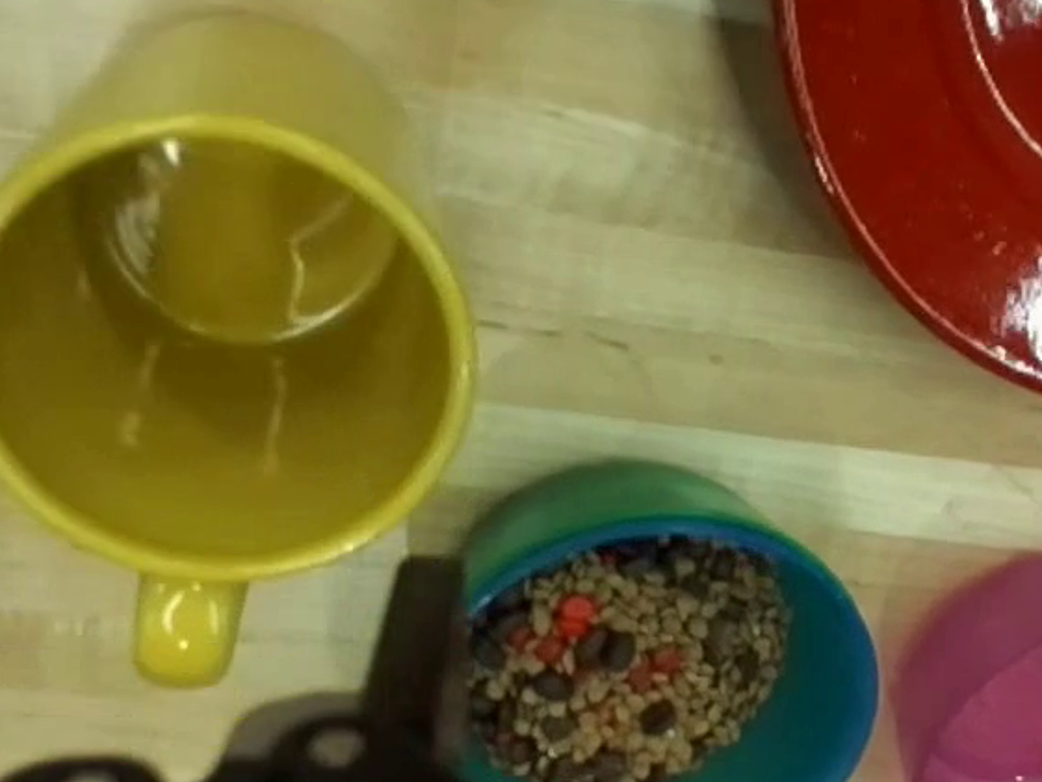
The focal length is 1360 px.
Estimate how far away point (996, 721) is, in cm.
42.8
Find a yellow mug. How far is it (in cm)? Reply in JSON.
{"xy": [207, 337], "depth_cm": 31.9}
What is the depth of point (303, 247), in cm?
31.6
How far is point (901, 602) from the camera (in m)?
0.40
